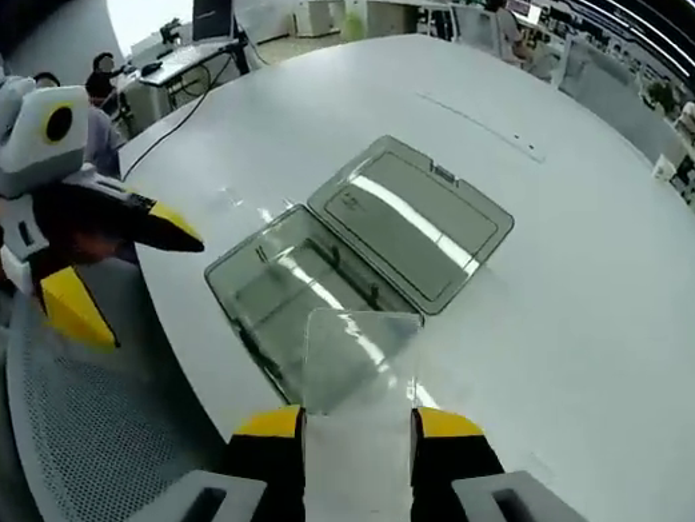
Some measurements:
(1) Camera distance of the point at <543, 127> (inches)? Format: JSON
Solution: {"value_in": 17.9}
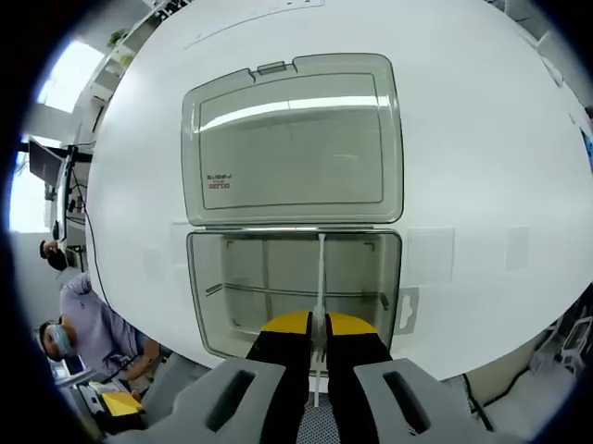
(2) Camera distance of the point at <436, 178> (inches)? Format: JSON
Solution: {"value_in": 5.9}
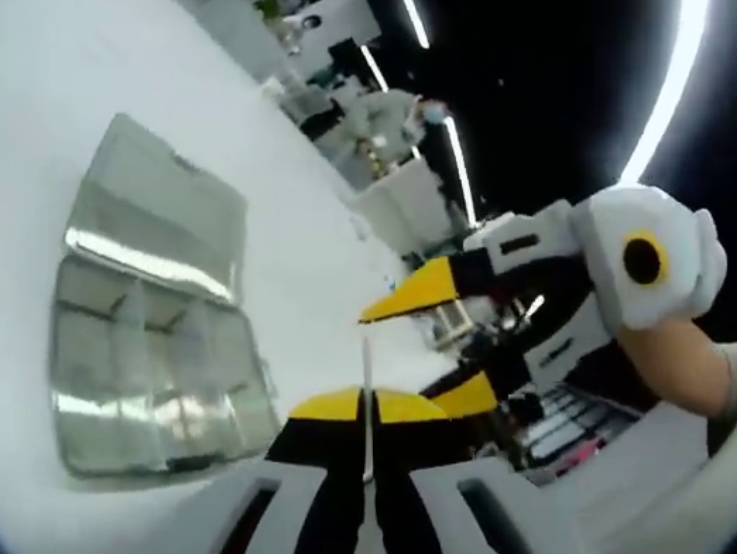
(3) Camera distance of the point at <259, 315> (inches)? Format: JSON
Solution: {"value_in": 13.1}
